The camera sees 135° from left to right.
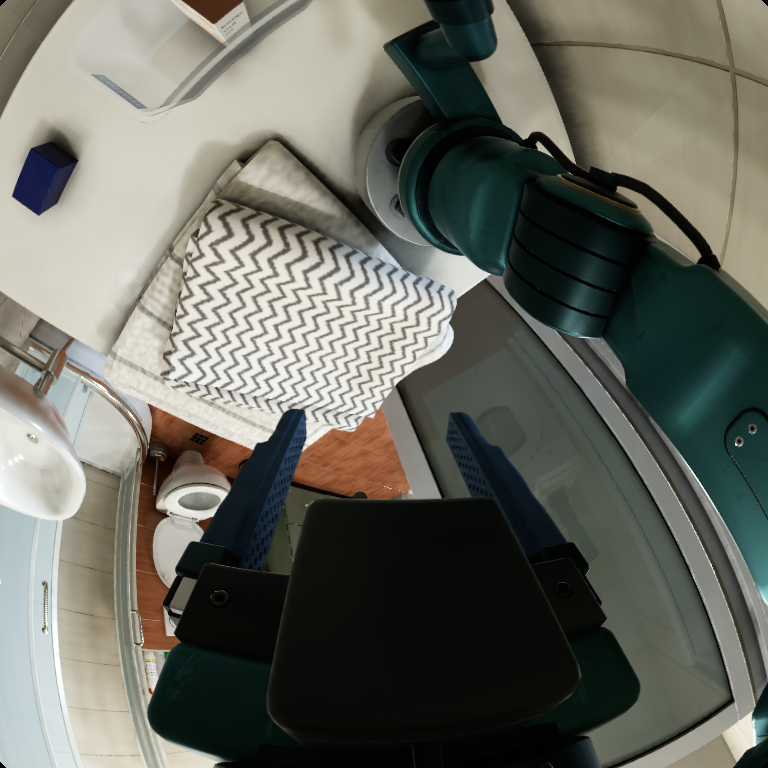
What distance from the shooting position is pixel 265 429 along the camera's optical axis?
0.433 meters

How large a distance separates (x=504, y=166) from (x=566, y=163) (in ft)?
0.110

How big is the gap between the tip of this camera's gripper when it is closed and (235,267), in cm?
17.0

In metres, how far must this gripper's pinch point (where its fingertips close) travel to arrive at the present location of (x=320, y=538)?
0.128

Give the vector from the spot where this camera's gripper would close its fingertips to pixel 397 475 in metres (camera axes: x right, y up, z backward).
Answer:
(0.123, -0.791, -2.641)

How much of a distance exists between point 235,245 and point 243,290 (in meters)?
0.046

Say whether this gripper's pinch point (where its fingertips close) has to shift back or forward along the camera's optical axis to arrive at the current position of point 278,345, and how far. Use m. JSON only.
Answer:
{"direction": "forward", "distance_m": 0.135}

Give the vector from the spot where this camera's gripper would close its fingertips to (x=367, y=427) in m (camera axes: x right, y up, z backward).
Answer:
(-0.104, -0.262, -1.940)

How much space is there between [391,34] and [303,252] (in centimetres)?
21.8

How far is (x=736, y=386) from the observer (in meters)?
0.066

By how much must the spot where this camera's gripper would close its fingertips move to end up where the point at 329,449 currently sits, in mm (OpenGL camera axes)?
(-371, -428, -2010)

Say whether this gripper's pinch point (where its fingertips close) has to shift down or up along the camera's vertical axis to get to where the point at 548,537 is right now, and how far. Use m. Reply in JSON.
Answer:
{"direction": "down", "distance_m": 0.022}

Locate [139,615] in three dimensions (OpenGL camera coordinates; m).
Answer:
(-1.034, -0.979, -0.842)

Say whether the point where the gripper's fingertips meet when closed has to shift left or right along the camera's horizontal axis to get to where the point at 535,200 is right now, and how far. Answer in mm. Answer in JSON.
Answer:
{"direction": "right", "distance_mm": 69}

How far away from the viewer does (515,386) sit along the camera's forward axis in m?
1.008

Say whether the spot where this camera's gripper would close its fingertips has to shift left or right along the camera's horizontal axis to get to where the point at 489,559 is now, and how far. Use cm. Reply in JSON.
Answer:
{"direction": "right", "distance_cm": 1.7}

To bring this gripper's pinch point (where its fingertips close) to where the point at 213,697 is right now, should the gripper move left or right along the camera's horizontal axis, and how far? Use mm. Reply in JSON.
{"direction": "left", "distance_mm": 22}

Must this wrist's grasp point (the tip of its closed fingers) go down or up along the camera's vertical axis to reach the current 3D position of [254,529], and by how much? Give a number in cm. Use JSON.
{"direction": "down", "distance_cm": 1.9}

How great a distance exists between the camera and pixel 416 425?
44.85 inches

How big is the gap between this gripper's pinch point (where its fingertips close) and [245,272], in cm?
16.7
